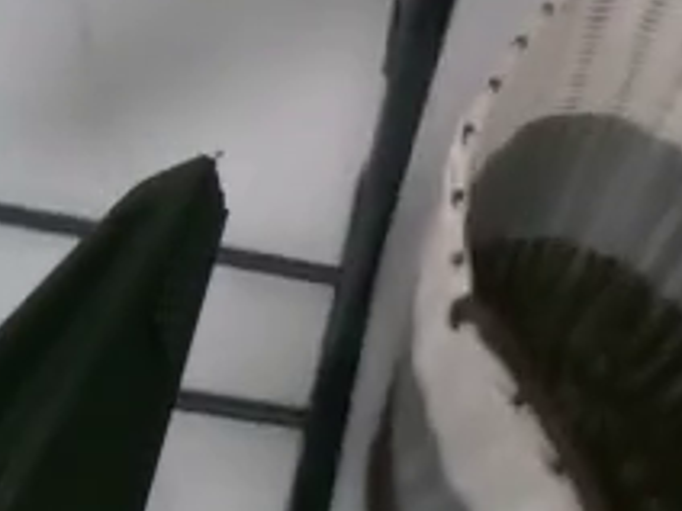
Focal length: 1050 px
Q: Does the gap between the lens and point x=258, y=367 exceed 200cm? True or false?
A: false
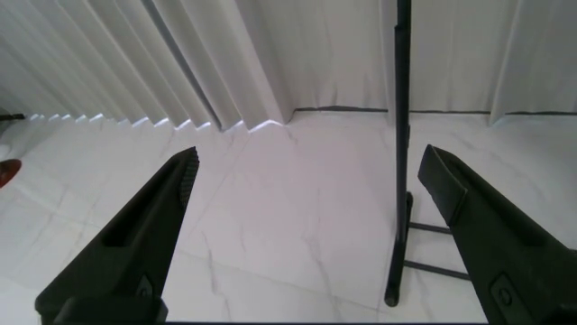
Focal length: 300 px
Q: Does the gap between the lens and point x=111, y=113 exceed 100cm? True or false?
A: true
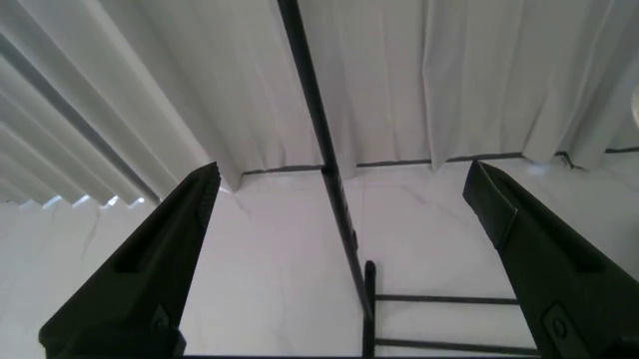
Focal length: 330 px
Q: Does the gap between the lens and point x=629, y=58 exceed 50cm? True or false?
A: true
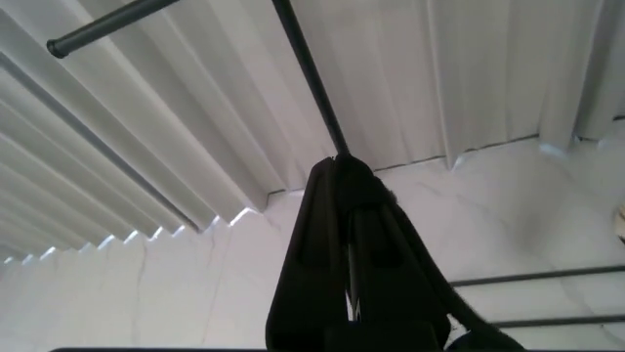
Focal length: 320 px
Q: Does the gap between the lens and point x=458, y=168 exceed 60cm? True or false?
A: true
